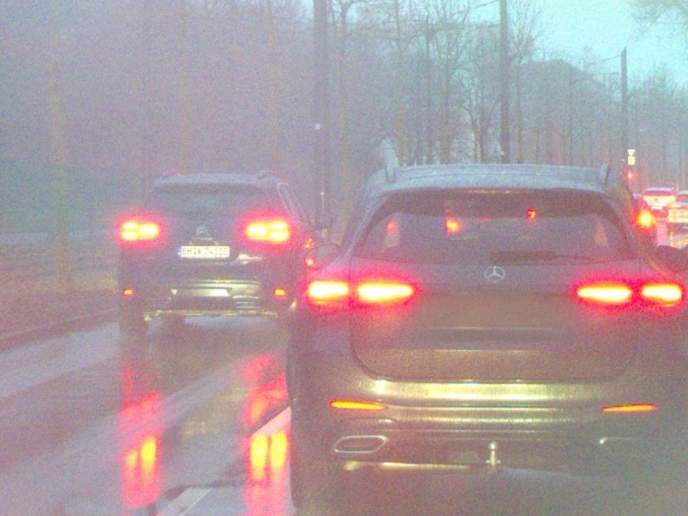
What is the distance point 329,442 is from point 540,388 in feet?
2.98

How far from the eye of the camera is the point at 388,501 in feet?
37.5

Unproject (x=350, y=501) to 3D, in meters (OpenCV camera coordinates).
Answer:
(0.03, 1.00, 11.51)

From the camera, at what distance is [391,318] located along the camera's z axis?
11.5m

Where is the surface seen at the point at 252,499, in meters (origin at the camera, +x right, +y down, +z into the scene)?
(-0.38, 0.99, 11.43)

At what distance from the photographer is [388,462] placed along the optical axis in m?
11.4

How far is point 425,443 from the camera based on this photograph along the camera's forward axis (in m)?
11.5

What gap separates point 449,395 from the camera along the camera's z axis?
37.7 ft

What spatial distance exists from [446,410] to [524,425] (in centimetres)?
33

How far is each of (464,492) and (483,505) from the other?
10cm

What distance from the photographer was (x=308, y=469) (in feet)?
37.6

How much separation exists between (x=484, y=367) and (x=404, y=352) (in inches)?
13.4

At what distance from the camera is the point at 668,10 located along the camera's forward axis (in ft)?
68.3

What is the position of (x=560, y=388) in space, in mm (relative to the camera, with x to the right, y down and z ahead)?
(897, 538, 11464)

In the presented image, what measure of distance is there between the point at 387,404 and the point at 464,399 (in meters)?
0.32

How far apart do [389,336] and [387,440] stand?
0.43 metres

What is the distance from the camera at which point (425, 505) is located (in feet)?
37.4

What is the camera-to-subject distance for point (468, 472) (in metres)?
11.4
